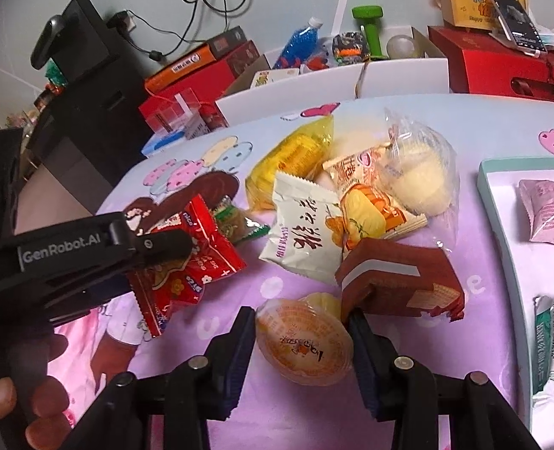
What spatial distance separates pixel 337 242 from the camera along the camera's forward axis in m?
0.180

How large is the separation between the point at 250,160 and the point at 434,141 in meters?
0.220

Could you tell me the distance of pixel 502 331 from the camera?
4.19 inches

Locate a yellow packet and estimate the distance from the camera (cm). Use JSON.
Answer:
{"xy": [293, 158], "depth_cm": 22.2}

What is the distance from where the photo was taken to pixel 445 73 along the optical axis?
11.21 inches

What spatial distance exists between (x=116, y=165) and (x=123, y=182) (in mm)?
169

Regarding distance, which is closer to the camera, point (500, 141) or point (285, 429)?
point (285, 429)

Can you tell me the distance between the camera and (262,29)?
1.872 feet

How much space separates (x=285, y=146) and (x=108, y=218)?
0.171 m

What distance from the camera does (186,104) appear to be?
579 mm

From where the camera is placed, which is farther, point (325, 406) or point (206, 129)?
point (206, 129)

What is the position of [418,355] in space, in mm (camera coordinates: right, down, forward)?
(84, 77, 124)

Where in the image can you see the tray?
(501,217)

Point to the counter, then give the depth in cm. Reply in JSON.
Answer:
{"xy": [293, 434], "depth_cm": 12.2}

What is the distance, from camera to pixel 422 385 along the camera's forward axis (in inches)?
2.21

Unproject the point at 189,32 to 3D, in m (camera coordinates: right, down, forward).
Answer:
(-0.273, -0.584, 0.598)

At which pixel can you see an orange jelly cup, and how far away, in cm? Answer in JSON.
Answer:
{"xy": [306, 345], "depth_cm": 10.2}

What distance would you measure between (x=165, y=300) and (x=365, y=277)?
0.128m

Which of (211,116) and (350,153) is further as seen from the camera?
(211,116)

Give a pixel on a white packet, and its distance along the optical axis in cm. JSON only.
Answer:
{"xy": [301, 238], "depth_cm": 17.3}

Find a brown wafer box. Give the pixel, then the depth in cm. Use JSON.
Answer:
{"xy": [403, 281], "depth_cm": 10.9}

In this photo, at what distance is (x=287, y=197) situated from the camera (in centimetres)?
19.9

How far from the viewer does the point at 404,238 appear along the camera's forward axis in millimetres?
176
